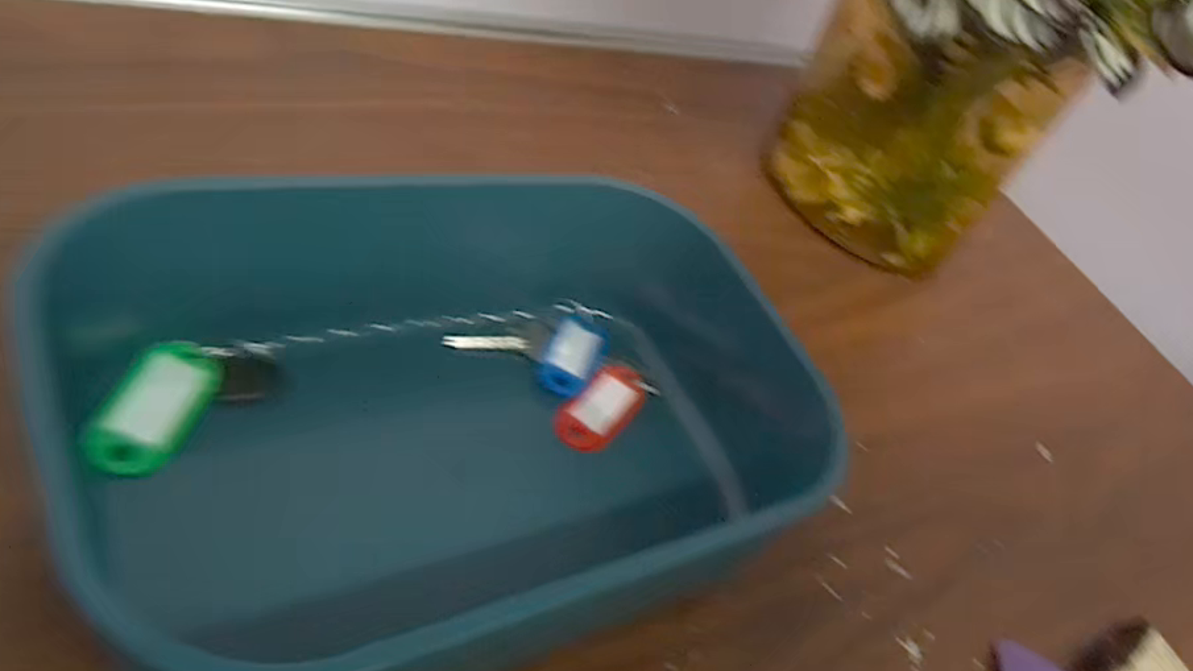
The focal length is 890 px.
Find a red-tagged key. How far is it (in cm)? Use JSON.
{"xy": [600, 410], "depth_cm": 36.4}
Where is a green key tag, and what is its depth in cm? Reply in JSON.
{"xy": [143, 421], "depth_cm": 27.5}
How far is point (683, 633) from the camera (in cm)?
32.1
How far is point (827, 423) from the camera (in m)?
0.334
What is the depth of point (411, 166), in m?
0.435
